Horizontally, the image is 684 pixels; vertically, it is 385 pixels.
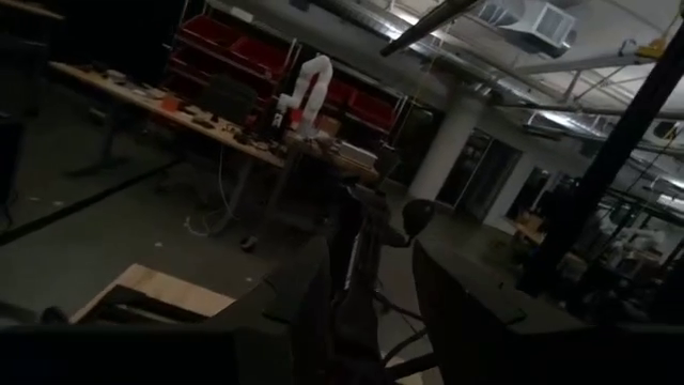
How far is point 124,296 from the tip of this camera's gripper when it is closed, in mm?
750

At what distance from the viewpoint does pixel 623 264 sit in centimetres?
462.2

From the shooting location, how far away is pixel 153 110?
254.3cm

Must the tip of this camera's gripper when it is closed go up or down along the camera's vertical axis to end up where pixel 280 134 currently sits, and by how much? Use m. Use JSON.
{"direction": "up", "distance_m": 0.497}

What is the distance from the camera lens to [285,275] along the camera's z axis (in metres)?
0.077

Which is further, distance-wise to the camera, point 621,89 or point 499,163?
point 499,163

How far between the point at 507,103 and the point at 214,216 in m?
4.460

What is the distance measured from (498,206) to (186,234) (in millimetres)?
4730

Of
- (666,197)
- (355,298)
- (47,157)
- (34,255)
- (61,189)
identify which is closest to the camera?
(355,298)

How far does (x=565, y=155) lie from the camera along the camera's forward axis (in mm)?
5382

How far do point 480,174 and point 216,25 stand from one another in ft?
13.974

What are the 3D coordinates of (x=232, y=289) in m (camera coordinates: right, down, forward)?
(-0.731, 0.613, 2.258)

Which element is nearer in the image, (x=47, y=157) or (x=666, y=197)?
(x=47, y=157)

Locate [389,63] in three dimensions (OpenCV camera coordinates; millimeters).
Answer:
(640, -1861, 4872)

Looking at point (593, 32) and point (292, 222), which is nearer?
point (292, 222)

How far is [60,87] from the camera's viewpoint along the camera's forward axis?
14.055 ft

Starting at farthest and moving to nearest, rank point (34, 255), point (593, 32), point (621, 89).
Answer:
point (621, 89)
point (593, 32)
point (34, 255)

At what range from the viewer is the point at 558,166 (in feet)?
17.817

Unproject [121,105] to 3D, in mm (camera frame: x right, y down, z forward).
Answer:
(-1882, -761, 2893)

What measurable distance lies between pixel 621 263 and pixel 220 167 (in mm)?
5233

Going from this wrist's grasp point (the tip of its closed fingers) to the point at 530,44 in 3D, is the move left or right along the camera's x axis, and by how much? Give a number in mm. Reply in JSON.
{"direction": "right", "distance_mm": 1779}

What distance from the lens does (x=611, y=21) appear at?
3.044 m

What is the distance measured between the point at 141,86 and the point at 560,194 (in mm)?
5733

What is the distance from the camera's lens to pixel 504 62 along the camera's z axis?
4336 mm

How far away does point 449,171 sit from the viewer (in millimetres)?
5426

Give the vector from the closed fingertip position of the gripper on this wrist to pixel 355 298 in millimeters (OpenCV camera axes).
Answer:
(7, 143, 434)

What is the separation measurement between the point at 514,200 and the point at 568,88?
1.880 m
